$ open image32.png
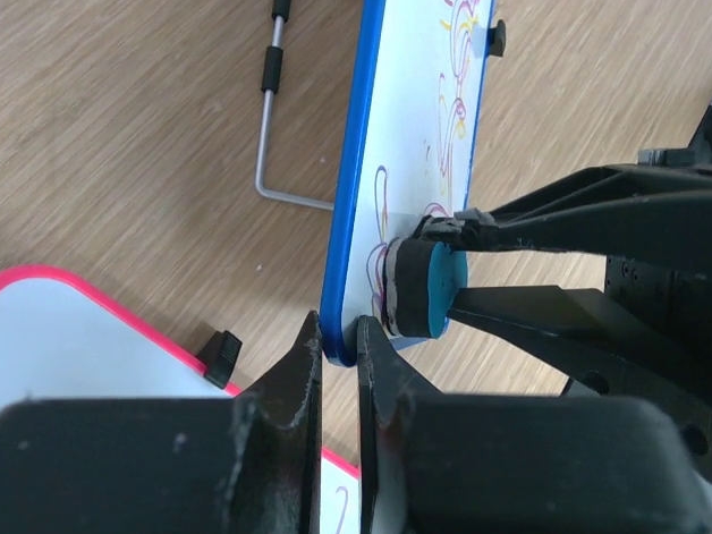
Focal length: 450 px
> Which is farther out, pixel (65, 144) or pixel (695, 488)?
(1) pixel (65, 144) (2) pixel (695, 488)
1
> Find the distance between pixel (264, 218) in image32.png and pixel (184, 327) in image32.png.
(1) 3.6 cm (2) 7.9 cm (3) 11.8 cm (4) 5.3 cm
2
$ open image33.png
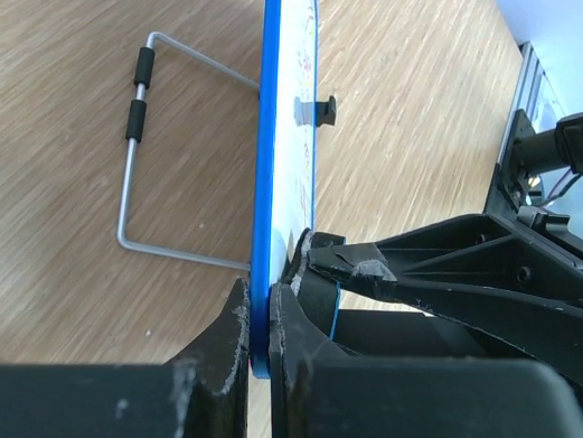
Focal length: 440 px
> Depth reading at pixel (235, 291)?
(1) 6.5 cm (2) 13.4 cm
2
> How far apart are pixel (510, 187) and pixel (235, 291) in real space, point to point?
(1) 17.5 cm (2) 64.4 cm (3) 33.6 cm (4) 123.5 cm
2
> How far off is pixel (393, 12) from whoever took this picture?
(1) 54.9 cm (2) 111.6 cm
1
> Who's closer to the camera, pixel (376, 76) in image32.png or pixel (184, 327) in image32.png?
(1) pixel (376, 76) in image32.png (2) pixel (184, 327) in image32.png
1
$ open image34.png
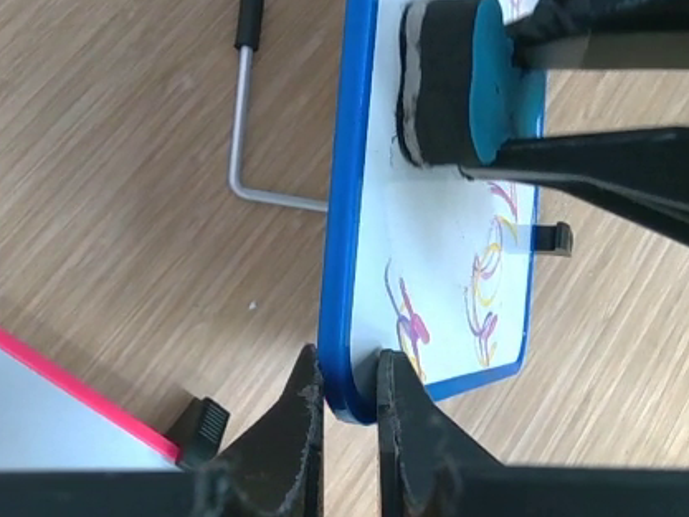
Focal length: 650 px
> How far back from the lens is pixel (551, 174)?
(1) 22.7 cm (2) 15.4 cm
2
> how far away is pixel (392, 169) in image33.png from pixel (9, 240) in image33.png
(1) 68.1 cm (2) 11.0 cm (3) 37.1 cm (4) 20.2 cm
3
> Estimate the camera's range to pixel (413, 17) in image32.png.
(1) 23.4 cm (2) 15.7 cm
2
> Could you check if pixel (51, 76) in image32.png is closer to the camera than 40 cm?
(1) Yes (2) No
1
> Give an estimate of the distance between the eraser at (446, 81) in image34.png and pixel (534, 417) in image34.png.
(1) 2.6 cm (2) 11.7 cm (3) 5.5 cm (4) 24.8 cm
4
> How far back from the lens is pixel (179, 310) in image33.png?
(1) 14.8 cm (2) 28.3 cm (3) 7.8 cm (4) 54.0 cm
2
